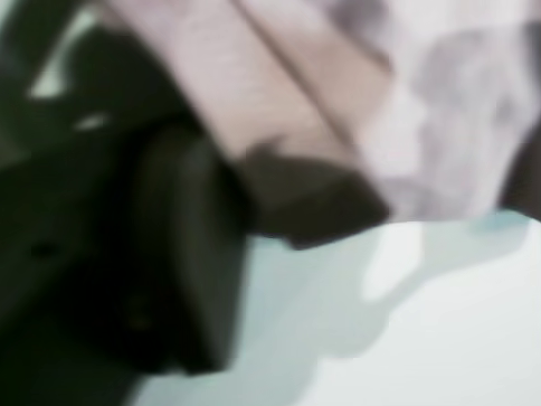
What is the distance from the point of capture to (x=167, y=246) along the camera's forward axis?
0.276ft

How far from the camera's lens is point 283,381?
0.17 metres

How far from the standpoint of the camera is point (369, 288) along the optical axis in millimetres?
155

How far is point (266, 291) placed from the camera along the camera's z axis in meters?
0.15

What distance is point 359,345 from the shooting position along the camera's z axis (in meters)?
0.17

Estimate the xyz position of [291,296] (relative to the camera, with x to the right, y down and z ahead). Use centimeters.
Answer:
(0.6, 2.3, 15.0)

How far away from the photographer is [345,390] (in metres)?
0.17

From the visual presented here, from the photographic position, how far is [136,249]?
0.09 metres

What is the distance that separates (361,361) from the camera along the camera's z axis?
0.560ft

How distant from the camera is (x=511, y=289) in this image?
0.17 meters
